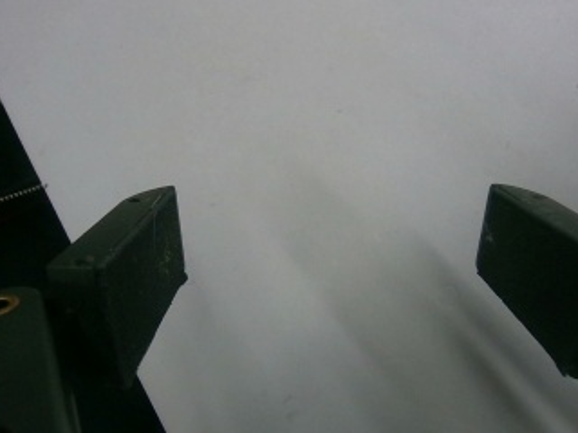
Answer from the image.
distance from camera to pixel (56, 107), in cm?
20
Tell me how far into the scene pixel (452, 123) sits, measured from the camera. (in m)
0.14
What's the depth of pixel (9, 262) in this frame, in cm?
18
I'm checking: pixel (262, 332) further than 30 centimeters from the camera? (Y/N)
N.
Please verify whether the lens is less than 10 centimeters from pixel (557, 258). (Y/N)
Y.
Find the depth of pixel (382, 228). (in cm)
14
